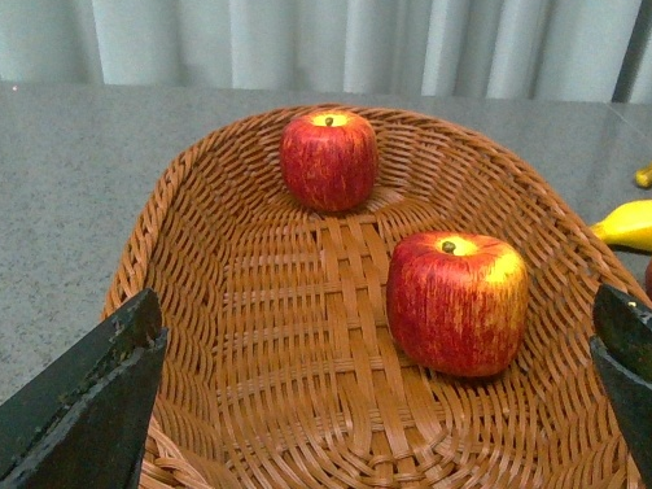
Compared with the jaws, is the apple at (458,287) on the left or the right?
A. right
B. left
A. right
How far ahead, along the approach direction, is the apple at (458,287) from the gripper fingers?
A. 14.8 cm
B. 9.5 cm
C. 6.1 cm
B. 9.5 cm
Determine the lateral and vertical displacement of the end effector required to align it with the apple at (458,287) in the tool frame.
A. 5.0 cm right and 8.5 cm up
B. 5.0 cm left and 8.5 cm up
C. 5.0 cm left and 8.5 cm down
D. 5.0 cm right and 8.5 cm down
D. 5.0 cm right and 8.5 cm down
